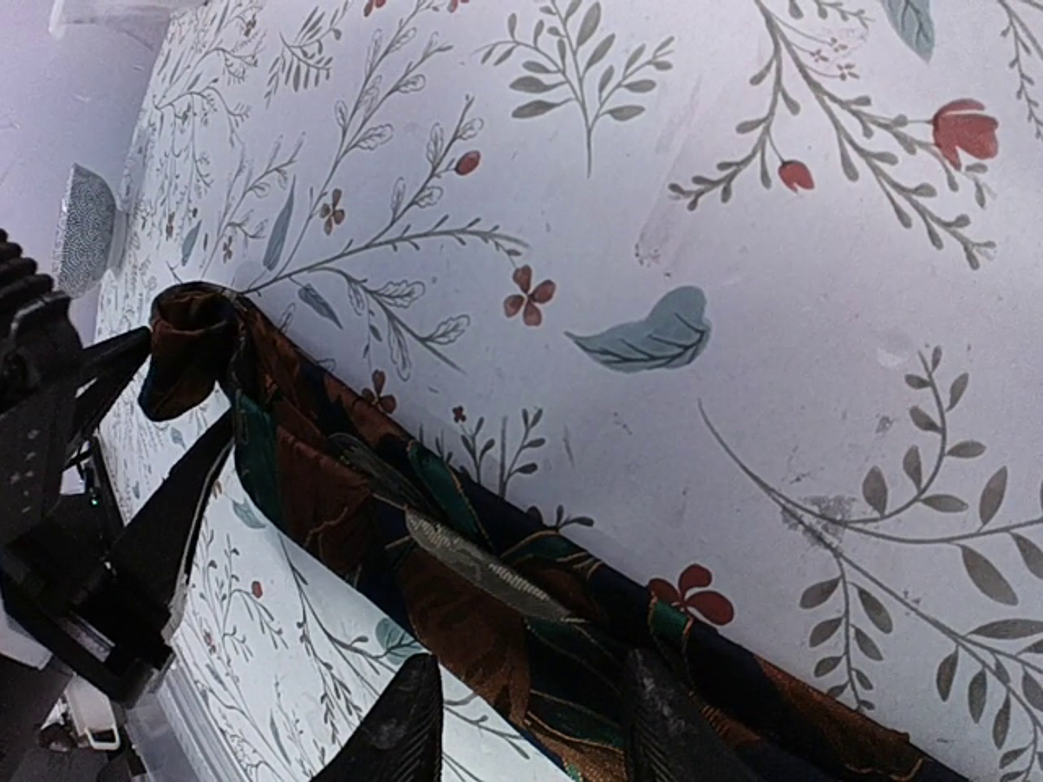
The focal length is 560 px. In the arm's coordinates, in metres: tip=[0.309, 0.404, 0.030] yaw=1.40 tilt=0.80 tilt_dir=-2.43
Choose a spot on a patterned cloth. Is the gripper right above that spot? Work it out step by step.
Patterned cloth: at (519, 611)
Spot straight below the gripper: (555, 656)
Gap right in the picture ≈ -0.008 m
Gap up in the picture ≈ 0.008 m
Picture right, in the arm's axes = (cos(yaw), sin(yaw)) = (cos(1.40), sin(1.40)) = (0.170, 0.985)
Picture up, in the arm's axes = (-sin(yaw), cos(yaw)) = (-0.985, 0.170)
Move = gap right × picture right + gap up × picture up = -0.008 × (0.170, 0.985) + 0.008 × (-0.985, 0.170) = (-0.009, -0.007) m
Goal = tip + move = (0.309, 0.404) + (-0.009, -0.007) = (0.300, 0.397) m
Distance to move = √((-0.009)² + (-0.007)²) = 0.011 m
Lined up (within 0.02 m)? 0.011 < 0.02, so yes
